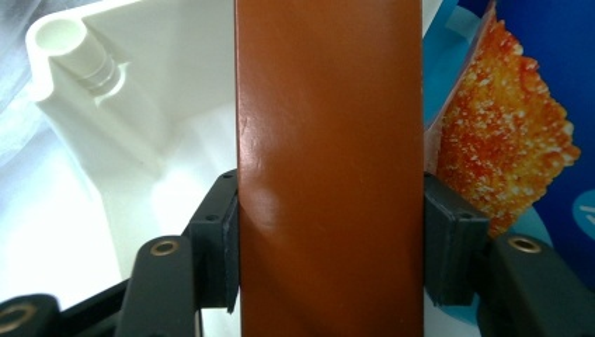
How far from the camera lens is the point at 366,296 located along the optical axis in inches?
3.23

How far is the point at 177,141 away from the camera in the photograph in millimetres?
177

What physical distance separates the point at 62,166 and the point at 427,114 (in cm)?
20.0

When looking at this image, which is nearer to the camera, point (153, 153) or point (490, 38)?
point (490, 38)

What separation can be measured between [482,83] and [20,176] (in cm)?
22.6

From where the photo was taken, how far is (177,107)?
168 mm

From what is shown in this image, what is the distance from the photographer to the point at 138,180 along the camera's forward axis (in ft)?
0.514

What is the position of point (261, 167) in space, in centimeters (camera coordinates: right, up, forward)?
(-0.9, 0.0, 8.1)

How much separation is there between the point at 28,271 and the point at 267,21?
0.566ft

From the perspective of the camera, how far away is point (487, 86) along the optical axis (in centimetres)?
8.7

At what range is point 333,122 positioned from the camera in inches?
3.19

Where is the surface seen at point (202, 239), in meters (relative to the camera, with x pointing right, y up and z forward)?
(-0.021, -0.016, 0.069)

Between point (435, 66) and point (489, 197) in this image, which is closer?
point (489, 197)

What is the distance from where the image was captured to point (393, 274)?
82mm

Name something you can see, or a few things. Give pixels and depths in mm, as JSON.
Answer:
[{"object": "box", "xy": [330, 174], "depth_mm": 81}]

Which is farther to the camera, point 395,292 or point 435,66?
point 435,66

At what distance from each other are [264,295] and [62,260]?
0.440 ft

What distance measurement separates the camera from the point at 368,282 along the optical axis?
82 mm
